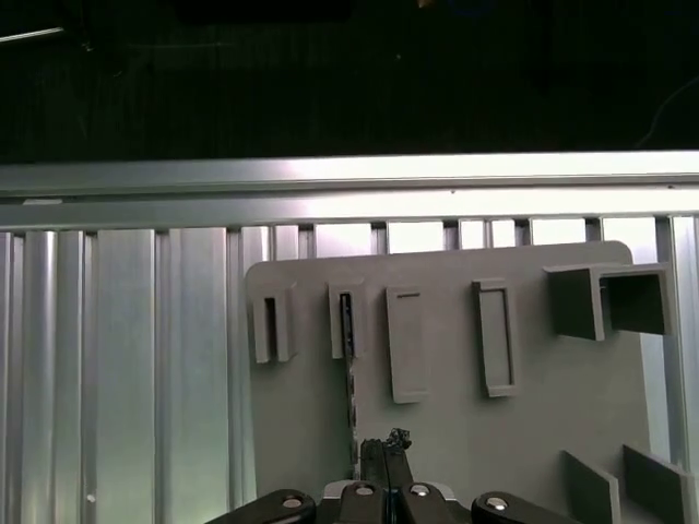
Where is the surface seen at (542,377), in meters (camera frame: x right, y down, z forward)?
(0.102, 0.058, 0.227)

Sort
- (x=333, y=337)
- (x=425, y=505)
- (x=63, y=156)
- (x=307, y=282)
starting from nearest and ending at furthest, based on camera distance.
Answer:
(x=425, y=505)
(x=333, y=337)
(x=307, y=282)
(x=63, y=156)

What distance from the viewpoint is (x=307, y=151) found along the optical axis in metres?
1.004

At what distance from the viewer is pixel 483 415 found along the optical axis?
0.226m

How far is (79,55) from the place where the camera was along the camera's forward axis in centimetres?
100.8

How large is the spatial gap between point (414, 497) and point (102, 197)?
0.717 feet

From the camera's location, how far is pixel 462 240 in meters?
0.236

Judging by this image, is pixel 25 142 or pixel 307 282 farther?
pixel 25 142

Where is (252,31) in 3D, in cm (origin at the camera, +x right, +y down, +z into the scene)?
(-22.6, -56.3, 102.0)

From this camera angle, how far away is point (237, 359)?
23.0 centimetres

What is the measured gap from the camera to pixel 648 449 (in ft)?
0.742

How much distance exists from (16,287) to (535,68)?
44.47 inches

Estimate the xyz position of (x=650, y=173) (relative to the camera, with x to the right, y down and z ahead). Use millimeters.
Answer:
(169, -53, 239)

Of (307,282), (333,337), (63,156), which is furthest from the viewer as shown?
(63,156)

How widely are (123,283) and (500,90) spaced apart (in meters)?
1.025

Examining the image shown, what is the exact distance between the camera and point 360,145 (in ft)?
3.296

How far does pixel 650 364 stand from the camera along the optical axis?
23.5cm

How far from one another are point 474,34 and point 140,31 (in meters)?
0.796

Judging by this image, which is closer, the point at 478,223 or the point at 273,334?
the point at 273,334

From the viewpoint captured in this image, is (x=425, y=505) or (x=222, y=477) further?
(x=222, y=477)

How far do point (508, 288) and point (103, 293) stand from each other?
21.3 cm

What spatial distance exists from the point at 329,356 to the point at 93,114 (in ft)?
3.461

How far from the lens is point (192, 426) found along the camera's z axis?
22.9 centimetres
